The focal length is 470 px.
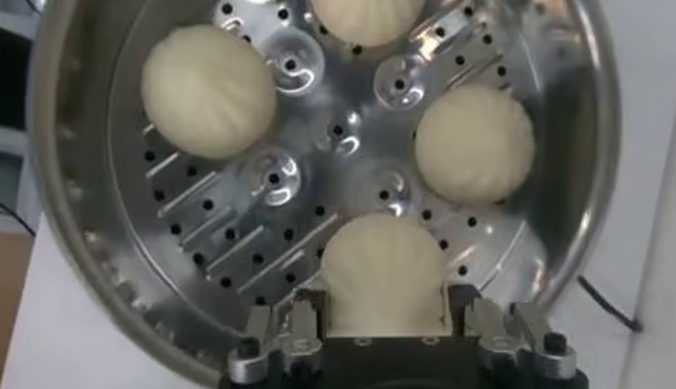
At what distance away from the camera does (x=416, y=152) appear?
11.44 inches

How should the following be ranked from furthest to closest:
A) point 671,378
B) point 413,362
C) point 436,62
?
point 671,378, point 436,62, point 413,362

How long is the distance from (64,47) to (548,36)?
0.867ft

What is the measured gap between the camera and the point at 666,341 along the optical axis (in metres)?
0.440

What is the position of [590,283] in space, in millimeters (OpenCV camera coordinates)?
(259, 91, 463)

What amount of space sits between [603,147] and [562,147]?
28 millimetres

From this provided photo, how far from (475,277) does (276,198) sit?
0.456 ft

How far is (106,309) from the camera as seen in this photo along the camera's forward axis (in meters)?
0.226

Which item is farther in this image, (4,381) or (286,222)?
(4,381)

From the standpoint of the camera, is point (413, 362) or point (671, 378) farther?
point (671, 378)

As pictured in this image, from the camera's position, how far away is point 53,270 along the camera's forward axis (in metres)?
0.448

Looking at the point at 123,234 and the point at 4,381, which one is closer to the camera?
the point at 123,234

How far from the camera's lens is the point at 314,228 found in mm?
306

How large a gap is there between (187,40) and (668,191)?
48.1 cm

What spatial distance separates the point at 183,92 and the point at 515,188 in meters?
0.204

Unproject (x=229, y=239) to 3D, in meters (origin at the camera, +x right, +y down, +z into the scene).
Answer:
(-0.069, 0.029, 0.305)

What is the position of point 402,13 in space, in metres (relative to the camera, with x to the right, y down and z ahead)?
(0.038, -0.107, 0.273)

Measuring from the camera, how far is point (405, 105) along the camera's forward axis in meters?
0.300

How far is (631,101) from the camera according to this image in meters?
0.461

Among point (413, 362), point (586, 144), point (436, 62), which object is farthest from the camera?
point (436, 62)

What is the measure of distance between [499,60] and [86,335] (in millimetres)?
431

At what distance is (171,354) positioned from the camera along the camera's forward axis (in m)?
0.237

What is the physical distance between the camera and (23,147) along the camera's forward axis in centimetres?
92.2
